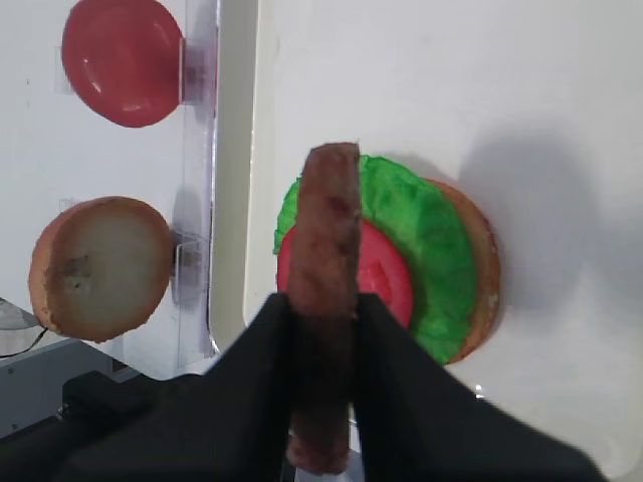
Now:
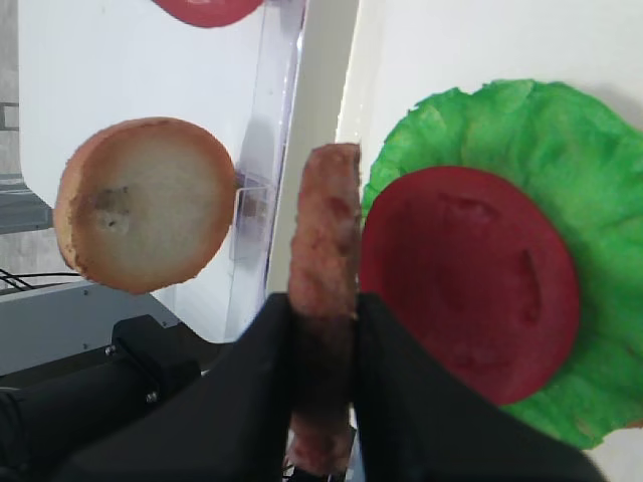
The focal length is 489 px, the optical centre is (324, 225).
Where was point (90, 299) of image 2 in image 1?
[19, 375]
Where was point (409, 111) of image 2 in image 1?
[297, 178]
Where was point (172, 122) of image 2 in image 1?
[117, 199]
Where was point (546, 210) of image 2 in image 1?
[386, 233]
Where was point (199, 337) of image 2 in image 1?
[149, 378]
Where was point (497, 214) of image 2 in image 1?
hidden
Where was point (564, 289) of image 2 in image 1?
[401, 280]
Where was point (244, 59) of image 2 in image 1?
[168, 144]
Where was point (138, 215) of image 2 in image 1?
[97, 276]
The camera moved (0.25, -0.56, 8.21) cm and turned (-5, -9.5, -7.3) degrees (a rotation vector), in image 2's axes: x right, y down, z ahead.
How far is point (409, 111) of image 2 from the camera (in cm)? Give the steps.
Match in image 1: (297, 178)
Lens distortion: small
Corrected for the turn = (297, 178) rotated by (5, 9.5, 7.3) degrees = (387, 136)
Shift in y = 136 - 111 = 25 px
Pixels from centre = 136 - 225 = -89 px
Depth = (focal length * move down - pixels from centre * move ahead) / shift = (489 * (-0.56) - (-89) * 8.21) / 25 = (-273.84 - (-730.69)) / 25 = 456.85 / 25 = 18.3 cm
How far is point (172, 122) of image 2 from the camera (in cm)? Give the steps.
Match in image 1: (117, 199)
Lens distortion: small
Corrected for the turn = (117, 199) rotated by (5, 9.5, 7.3) degrees = (213, 138)
Shift in x = 213 - 172 = 41 px
Pixels from centre = 213 - 324 = -111 px
Depth = (focal length * move right - pixels from centre * move ahead) / shift = (489 * 0.25 - (-111) * 8.21) / 41 = (122.25 - (-911.31)) / 41 = 1033.56 / 41 = 25.2 cm
